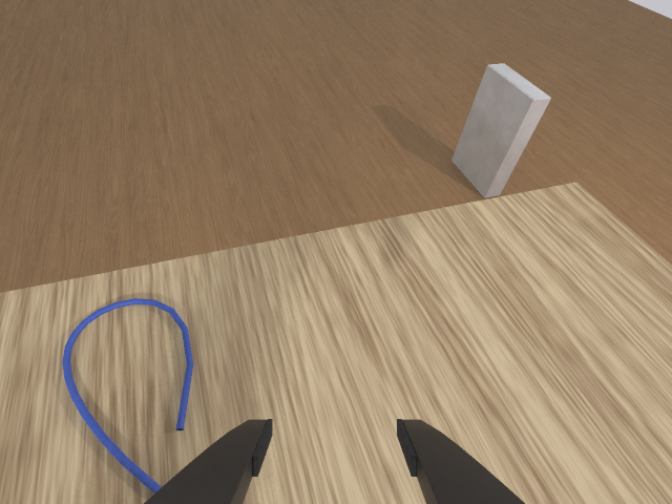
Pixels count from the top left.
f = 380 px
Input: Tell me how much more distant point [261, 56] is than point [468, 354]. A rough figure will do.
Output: 211 cm.
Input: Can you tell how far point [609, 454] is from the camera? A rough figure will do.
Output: 22 cm.
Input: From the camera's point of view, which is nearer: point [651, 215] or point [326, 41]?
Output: Point [651, 215].
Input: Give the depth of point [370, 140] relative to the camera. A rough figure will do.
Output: 186 cm.
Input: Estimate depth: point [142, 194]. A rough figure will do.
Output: 147 cm.
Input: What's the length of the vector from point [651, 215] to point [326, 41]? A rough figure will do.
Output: 213 cm.
